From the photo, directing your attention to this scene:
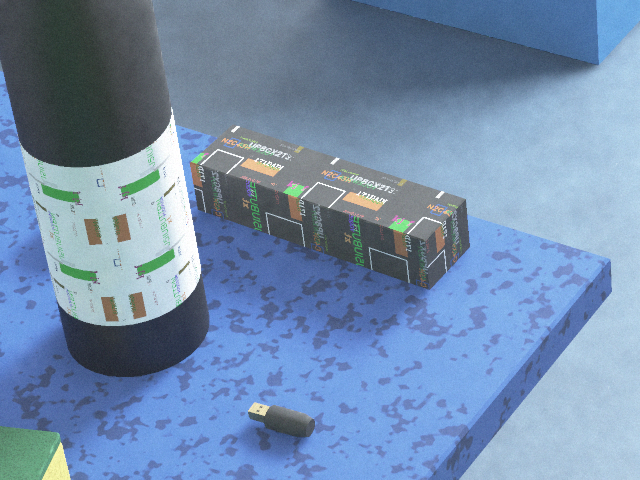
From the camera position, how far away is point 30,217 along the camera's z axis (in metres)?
1.488

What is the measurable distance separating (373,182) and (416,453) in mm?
207

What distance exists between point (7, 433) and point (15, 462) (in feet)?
0.082

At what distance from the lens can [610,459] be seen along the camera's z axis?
2.191 m

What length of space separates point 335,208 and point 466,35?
4.679 feet

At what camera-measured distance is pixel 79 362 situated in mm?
1366

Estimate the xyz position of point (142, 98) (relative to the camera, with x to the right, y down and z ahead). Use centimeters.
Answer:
(-9.7, -7.7, 124.9)

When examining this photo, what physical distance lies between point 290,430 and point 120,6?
25.9cm

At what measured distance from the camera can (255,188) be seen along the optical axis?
1.426m

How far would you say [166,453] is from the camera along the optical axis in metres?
1.298

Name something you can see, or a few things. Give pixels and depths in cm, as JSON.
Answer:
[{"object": "box", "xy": [332, 206], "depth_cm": 139.7}]

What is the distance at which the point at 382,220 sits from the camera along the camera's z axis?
4.531 feet

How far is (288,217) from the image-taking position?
1.424 m

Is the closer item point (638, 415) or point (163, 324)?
point (163, 324)

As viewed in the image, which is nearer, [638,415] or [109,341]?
[109,341]

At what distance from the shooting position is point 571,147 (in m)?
2.590

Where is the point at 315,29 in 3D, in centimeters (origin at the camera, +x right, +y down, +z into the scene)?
(-0.6, -26.1, 284.0)
